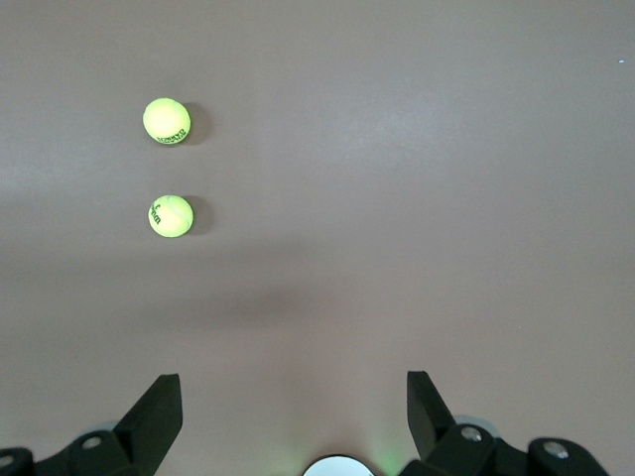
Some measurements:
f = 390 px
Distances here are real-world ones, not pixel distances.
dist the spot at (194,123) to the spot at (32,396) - 59 cm
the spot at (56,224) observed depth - 66 cm
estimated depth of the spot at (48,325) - 69 cm
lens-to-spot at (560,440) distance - 10 cm
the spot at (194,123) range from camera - 63 cm
